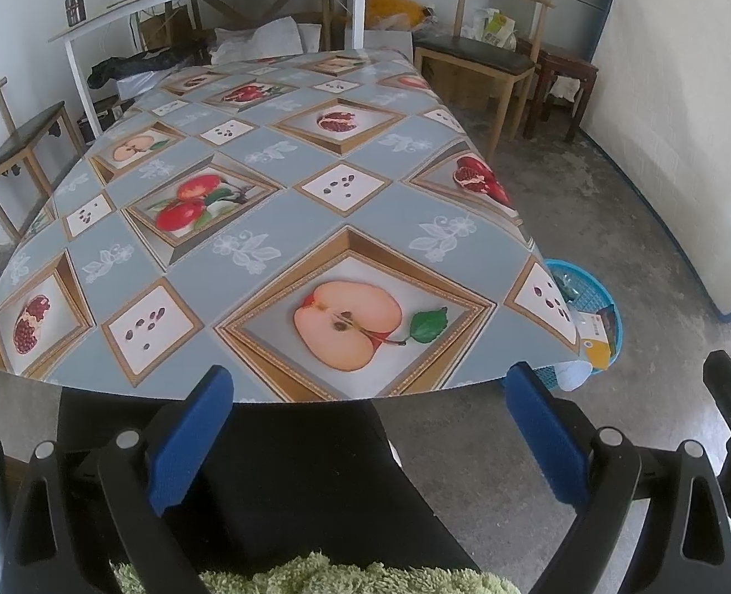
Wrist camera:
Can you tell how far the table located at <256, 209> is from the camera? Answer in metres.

0.295 metres

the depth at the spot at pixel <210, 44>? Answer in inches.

45.6 inches

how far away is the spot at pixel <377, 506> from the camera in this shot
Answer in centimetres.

19.9 centimetres

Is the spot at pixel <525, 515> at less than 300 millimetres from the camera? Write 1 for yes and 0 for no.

0

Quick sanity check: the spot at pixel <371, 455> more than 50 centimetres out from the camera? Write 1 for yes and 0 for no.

0

